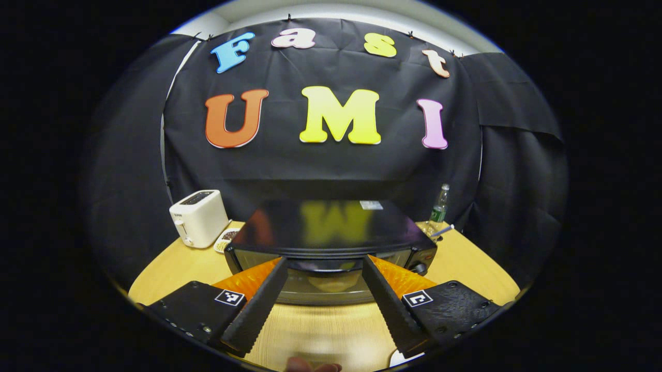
Prompt: Find the depth of the surface at (409, 124).
Response: I'd say 62.7 cm.

Prompt: What depth does the camera see the surface at (241, 153) at?
Response: Roughly 59.0 cm.

Prompt: Compared with the surface at (264, 120), is the surface at (362, 246) closer to the camera? (Y/N)
Response: Y

Prompt: the camera and the surface at (384, 151) more than 120 cm apart? (Y/N)
Response: N

